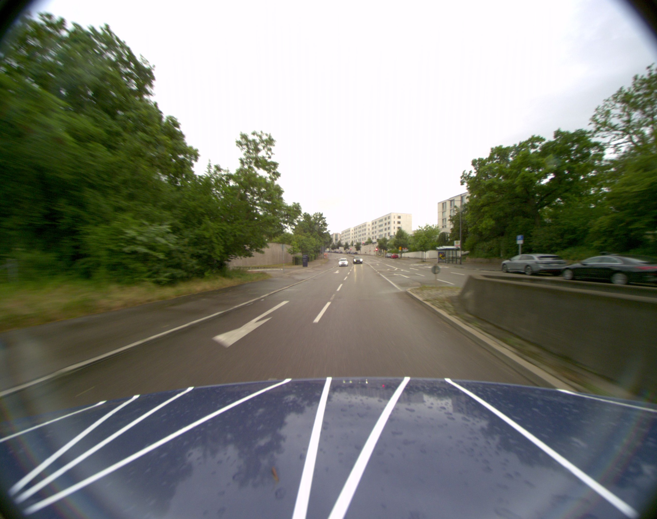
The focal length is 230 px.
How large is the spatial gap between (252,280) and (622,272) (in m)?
20.3

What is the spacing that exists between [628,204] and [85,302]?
27.7m

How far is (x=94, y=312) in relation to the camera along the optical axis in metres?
6.74

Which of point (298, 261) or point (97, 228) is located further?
point (298, 261)

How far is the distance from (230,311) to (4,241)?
30.2ft

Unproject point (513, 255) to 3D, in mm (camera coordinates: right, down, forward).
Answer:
(23263, -798, 29280)

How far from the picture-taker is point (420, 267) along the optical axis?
32.6m

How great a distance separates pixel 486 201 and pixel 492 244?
8454 mm

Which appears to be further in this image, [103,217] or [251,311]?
[103,217]

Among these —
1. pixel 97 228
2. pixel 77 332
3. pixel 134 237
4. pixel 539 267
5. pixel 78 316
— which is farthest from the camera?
pixel 539 267

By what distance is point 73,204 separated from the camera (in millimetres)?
9378

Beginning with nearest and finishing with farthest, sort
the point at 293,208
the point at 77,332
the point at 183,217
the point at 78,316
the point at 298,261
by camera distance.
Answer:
the point at 77,332 → the point at 78,316 → the point at 183,217 → the point at 293,208 → the point at 298,261

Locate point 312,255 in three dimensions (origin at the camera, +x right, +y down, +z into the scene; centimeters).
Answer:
(-465, -176, 6169)

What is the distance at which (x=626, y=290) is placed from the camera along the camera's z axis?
33.5 ft

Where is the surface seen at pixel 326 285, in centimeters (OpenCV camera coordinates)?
(-22, 156, 1564)

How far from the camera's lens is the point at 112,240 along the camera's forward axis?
836cm

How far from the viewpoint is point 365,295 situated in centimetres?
1089

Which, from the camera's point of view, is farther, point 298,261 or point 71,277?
point 298,261

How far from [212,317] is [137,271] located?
14.7 ft

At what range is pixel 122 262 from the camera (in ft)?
28.9

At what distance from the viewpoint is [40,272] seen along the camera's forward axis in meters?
7.60

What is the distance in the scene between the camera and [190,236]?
1203 cm

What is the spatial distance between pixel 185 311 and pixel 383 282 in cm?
1195
